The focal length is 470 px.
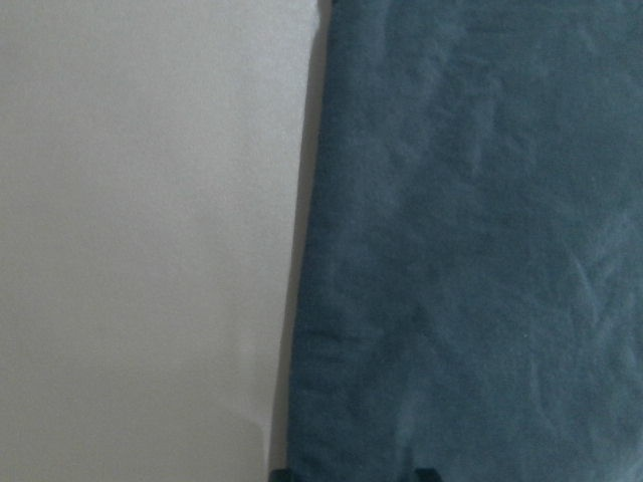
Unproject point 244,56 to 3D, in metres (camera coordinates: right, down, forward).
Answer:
(-0.028, -0.067, 0.167)

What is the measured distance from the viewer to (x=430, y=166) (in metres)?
0.188

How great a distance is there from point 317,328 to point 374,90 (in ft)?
0.307

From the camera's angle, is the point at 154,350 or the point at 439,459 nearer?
the point at 154,350

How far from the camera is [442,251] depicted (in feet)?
0.609

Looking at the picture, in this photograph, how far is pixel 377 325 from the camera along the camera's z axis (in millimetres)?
172

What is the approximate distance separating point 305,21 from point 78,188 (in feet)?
0.333

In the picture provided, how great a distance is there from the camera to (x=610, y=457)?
19.9 centimetres

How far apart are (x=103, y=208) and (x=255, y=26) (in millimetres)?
84

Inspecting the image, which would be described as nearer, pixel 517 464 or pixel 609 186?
pixel 517 464

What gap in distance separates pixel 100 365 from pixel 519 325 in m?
0.158

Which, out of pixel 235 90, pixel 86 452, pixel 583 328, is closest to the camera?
pixel 86 452

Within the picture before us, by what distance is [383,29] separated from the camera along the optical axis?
0.607 feet

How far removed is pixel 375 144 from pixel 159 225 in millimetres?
85

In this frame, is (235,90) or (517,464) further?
(517,464)

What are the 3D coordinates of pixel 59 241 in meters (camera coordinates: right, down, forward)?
(-0.080, -0.001, 0.142)

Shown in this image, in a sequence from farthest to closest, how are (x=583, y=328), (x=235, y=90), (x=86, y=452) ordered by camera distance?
(x=583, y=328)
(x=235, y=90)
(x=86, y=452)

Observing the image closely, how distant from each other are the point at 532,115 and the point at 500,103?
0.018m

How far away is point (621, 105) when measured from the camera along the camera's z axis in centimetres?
23.1

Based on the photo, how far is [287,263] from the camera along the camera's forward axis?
167mm

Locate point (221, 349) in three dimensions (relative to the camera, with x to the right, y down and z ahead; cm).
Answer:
(-3.4, 3.6, 15.6)

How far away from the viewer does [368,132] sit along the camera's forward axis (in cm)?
17.9

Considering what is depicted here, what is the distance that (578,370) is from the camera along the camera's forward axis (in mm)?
203
